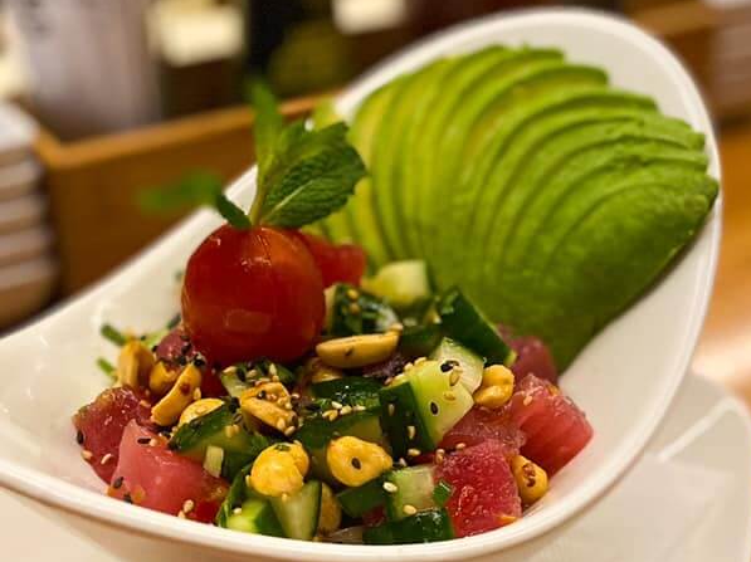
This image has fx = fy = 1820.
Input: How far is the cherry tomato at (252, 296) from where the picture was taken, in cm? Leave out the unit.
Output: 37.1
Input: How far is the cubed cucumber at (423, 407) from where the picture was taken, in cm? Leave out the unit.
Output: 37.1
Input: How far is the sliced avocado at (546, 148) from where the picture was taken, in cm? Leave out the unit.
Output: 44.2
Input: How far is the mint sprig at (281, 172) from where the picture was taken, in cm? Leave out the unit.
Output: 38.2
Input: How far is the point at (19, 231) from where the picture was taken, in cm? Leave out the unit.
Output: 53.3
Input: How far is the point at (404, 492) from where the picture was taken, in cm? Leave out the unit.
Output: 35.9
